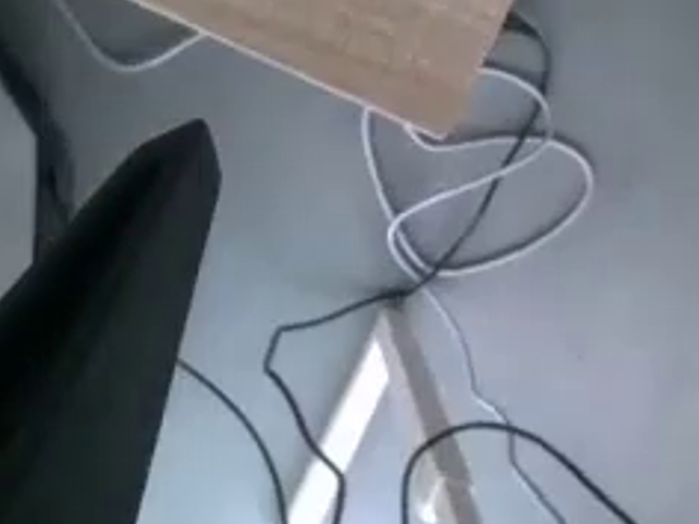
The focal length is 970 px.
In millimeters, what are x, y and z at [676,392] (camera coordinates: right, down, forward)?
(412, 165, 1178)

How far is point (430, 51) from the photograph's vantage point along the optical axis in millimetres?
303

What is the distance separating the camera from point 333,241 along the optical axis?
1.065m

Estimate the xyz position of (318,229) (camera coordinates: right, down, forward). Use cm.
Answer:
(-2.8, -3.6, 106.0)

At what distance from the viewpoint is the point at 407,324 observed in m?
1.092

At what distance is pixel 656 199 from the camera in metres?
1.095

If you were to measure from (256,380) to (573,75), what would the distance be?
48.6cm

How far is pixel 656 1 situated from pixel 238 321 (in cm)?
57.9

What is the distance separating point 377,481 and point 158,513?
0.244m

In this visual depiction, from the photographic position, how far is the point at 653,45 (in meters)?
1.042

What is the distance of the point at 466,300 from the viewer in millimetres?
1110

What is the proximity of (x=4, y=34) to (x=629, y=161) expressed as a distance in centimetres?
66.2

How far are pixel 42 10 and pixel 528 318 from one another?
1.990 feet

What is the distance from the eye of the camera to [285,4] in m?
0.295

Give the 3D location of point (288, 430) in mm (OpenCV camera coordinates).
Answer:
(-61, 189, 1129)

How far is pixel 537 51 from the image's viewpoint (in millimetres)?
1034

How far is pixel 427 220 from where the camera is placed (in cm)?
107.8

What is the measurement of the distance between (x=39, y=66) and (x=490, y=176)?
469 millimetres
